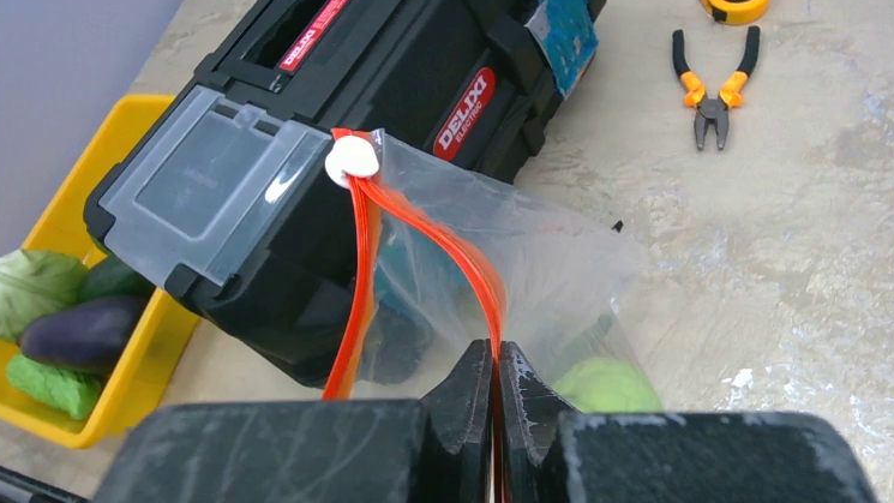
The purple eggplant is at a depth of 475mm.
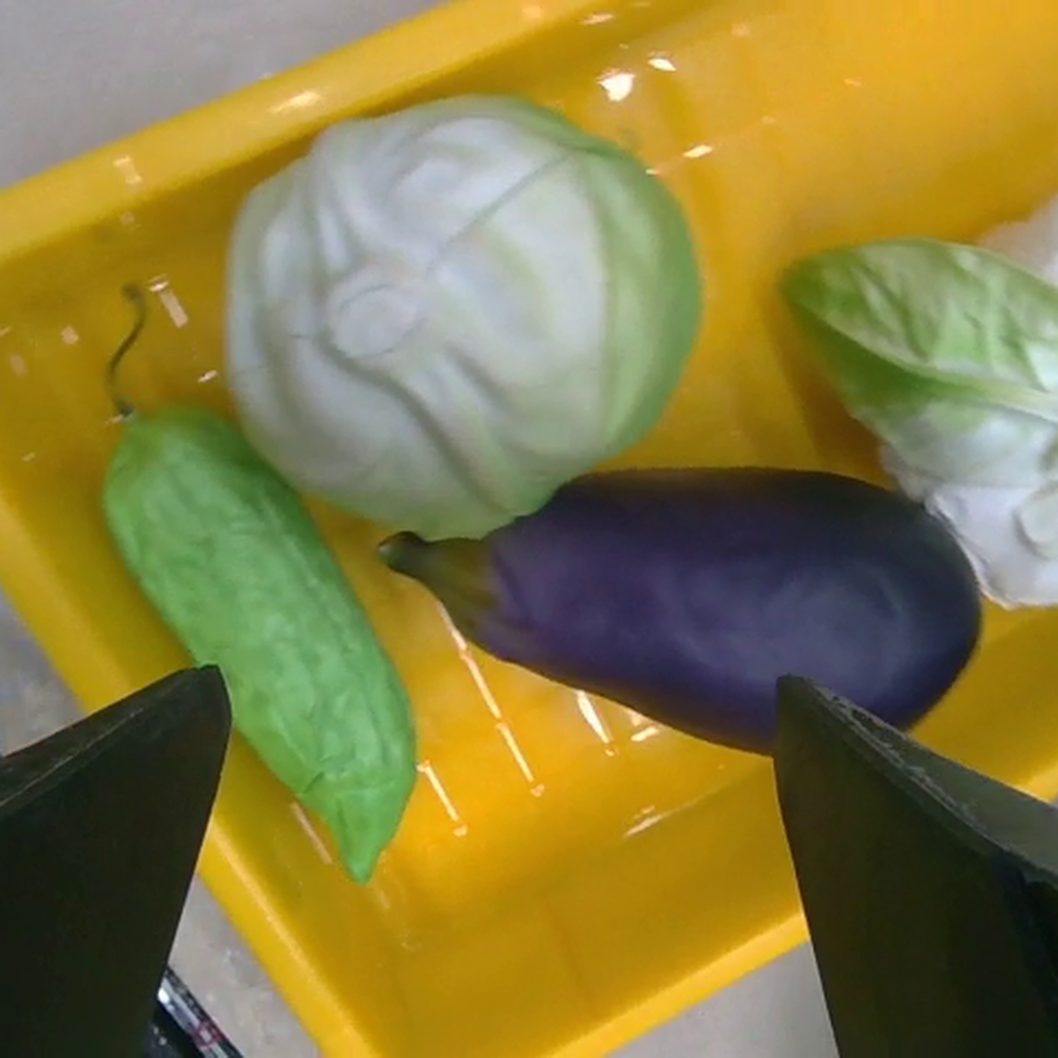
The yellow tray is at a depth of 286mm.
